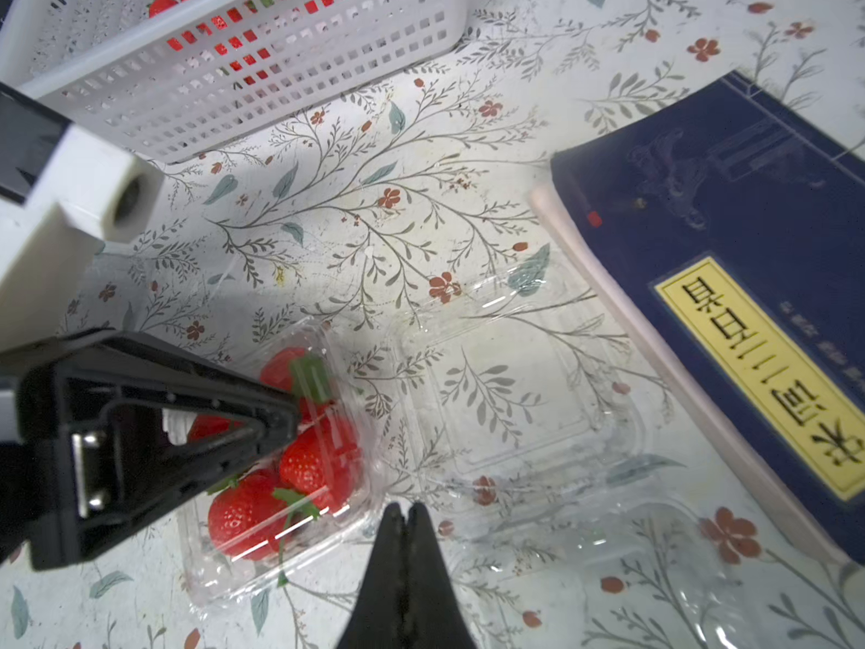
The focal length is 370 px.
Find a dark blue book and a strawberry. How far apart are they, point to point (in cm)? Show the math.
Dark blue book: pixel (782, 264), depth: about 16.2 cm
Strawberry: pixel (242, 508), depth: about 17.0 cm
Difference in the image plane: about 26.3 cm
Depth difference = 17.0 - 16.2 = 0.8 cm
Total distance = sqrt(difference in the image plane^2 + depth difference^2) = sqrt(26.3^2 + 0.8^2) = 26.3 cm
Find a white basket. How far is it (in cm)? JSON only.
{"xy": [176, 81], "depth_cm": 24.5}
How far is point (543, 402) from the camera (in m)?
0.186
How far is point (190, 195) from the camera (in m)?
0.312
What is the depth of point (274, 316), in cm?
24.8
